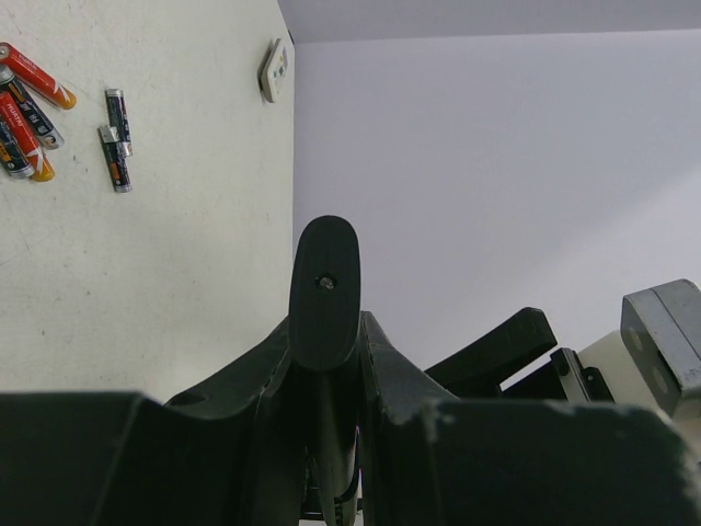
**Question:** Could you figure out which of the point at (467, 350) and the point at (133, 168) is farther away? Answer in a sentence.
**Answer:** My answer is the point at (133, 168).

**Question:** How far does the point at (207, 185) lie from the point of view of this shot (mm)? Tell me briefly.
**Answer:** Around 441 mm.

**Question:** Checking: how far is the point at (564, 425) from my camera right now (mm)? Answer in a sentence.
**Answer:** The camera is 33 mm from the point at (564, 425).

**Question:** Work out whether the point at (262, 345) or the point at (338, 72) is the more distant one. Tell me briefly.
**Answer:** Probably the point at (338, 72).

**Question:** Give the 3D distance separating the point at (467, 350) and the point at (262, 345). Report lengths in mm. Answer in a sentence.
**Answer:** I'd say 152 mm.

